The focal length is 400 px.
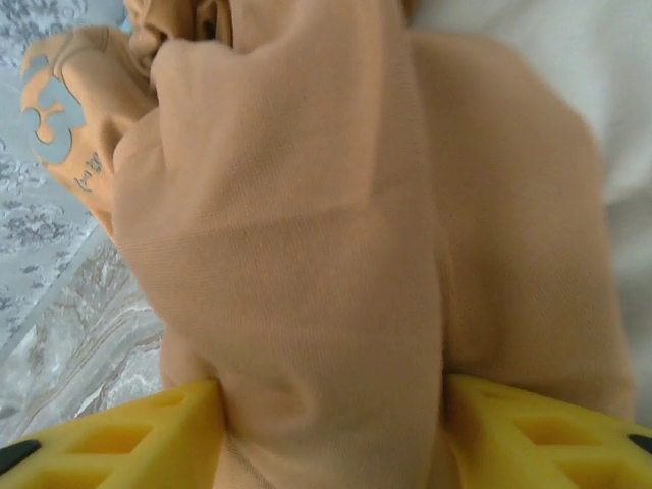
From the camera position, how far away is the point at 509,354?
8.3 cm

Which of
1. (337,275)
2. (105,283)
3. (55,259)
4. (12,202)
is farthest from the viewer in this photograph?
(55,259)

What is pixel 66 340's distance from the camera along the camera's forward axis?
0.376 meters

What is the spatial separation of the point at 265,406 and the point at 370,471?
0.079 ft

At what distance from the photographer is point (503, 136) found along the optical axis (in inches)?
3.39

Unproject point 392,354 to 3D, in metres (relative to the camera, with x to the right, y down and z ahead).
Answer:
(0.012, 0.020, 0.073)

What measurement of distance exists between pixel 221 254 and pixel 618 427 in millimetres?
73

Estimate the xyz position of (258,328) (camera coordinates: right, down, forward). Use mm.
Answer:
(-13, 15, 72)

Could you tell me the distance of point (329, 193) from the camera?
0.234ft

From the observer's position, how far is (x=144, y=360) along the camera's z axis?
1.060ft

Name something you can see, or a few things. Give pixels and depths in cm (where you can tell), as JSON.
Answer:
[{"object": "tan-orange t-shirt", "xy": [305, 255], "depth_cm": 7.1}, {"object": "white t-shirt", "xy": [571, 61]}]

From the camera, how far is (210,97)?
81mm

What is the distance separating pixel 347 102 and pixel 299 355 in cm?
4.7

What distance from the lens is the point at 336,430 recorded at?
0.075 meters

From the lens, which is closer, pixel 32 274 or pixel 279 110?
pixel 279 110

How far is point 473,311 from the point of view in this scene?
8.5cm

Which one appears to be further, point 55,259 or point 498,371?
point 55,259

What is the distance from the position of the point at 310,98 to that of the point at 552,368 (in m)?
0.072
